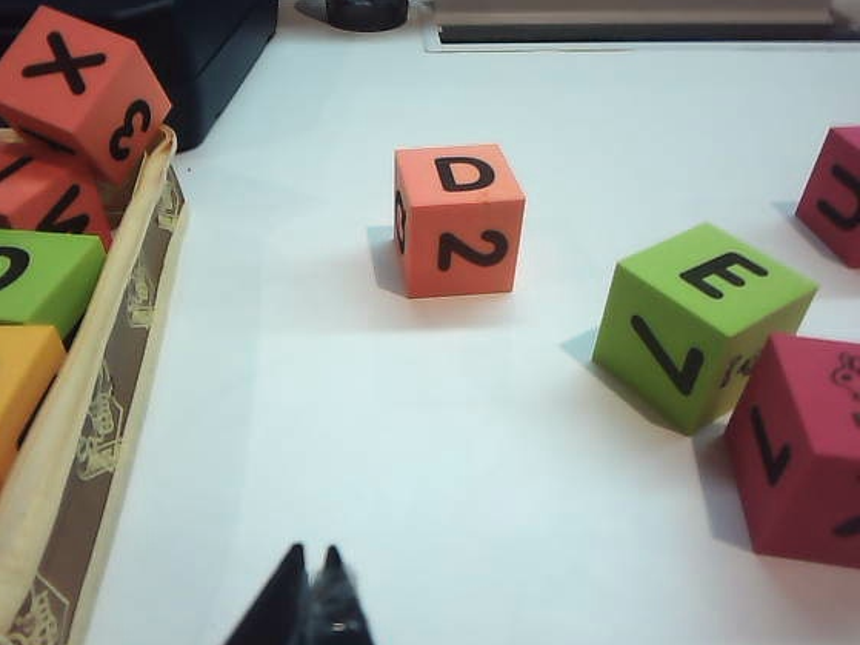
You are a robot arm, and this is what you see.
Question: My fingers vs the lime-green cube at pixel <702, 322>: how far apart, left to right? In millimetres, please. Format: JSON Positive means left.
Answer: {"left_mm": -116}

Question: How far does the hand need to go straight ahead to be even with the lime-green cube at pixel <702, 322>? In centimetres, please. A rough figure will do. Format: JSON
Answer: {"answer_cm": 14}

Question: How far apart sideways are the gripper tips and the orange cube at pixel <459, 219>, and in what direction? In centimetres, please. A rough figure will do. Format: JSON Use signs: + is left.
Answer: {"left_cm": -4}

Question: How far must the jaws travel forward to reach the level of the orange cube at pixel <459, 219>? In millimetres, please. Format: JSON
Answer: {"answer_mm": 212}

